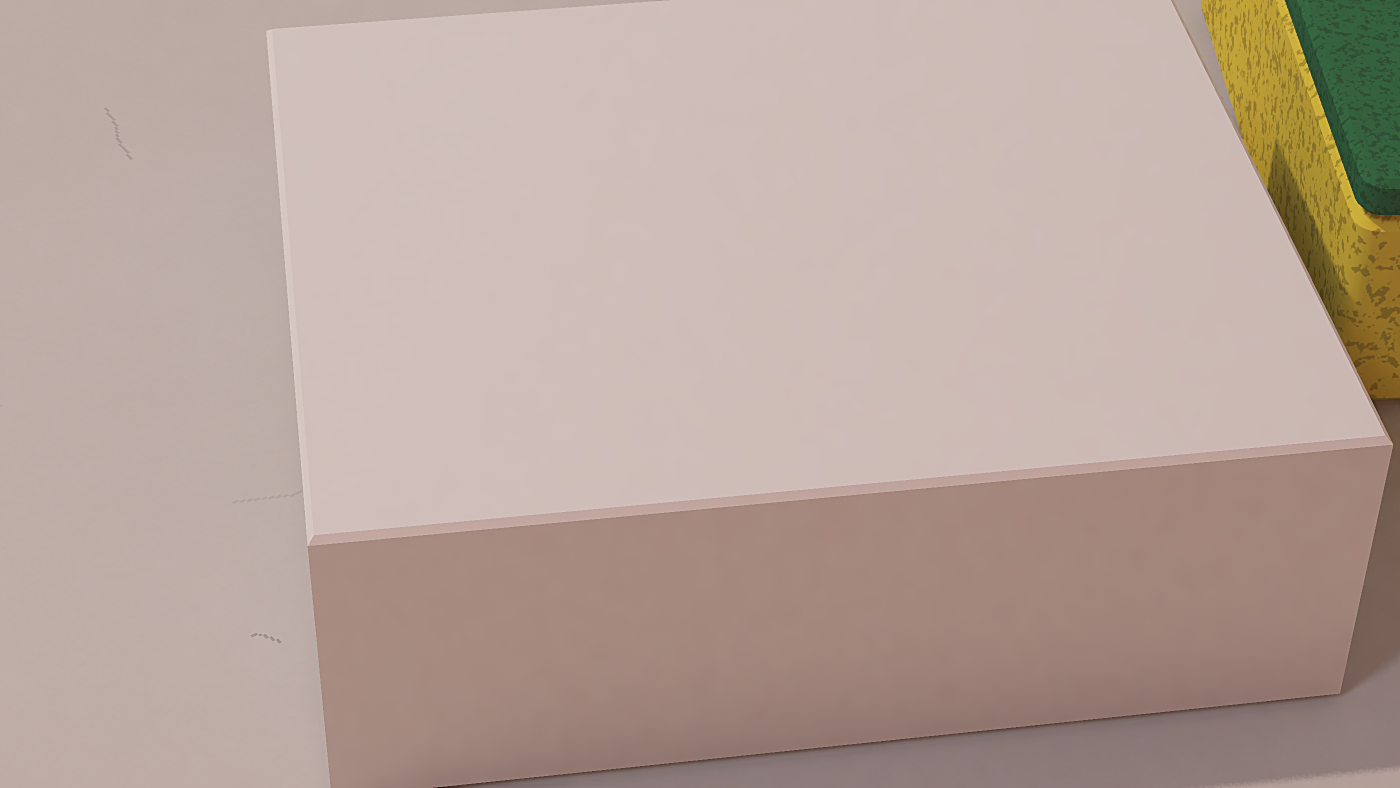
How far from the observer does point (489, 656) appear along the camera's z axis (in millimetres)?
352

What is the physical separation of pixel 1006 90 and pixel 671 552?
9.4 centimetres

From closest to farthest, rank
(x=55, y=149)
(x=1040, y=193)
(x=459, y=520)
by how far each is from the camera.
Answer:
(x=459, y=520), (x=1040, y=193), (x=55, y=149)

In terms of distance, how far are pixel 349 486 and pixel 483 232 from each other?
0.161 feet

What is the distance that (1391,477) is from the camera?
0.412 meters

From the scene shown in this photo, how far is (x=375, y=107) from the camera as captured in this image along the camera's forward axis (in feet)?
1.313

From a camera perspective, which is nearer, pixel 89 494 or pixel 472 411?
pixel 472 411

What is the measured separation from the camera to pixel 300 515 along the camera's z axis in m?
0.403

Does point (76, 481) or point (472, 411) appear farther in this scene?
point (76, 481)

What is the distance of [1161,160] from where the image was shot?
394 mm

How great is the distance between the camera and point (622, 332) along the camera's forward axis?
365 mm

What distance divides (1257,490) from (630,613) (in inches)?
2.93

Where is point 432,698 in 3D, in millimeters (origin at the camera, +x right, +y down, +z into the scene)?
(-31, 36, 356)

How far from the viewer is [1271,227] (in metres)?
0.383

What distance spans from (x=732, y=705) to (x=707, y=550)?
0.026 metres

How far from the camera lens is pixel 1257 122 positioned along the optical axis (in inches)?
18.03

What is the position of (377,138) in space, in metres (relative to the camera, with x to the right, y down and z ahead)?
(-0.042, -0.033, 0.395)

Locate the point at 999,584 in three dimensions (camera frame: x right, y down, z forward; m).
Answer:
(0.035, 0.022, 0.358)

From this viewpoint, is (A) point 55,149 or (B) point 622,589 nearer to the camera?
(B) point 622,589

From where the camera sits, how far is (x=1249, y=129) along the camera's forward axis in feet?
1.520

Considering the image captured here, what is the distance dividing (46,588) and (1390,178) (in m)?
0.183

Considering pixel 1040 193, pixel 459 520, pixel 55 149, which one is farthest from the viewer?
pixel 55 149

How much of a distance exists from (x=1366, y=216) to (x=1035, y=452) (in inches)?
3.11
